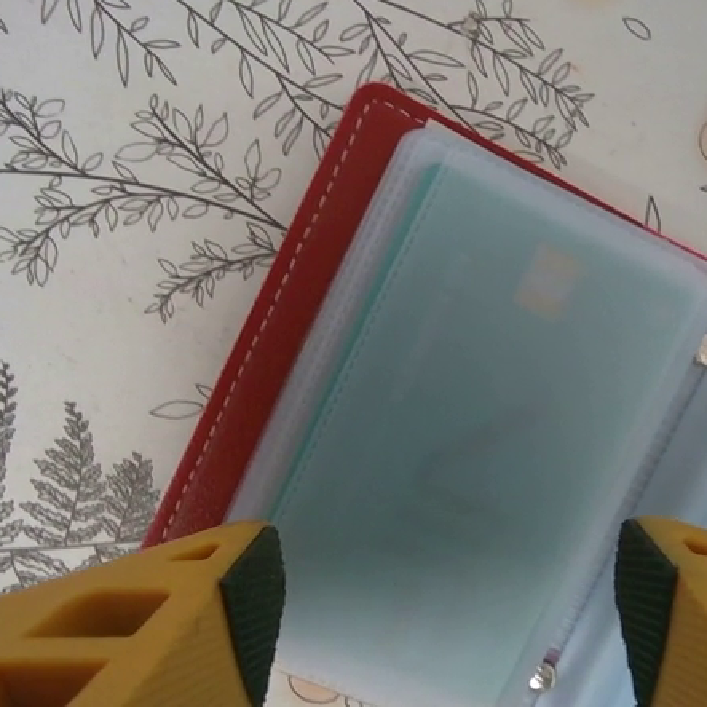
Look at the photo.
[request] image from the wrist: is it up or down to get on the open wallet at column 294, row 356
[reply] up
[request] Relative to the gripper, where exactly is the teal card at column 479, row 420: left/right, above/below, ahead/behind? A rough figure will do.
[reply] right by 1 cm, then up by 1 cm, then forward by 2 cm
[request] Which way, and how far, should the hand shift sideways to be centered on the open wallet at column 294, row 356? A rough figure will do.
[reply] left by 3 cm
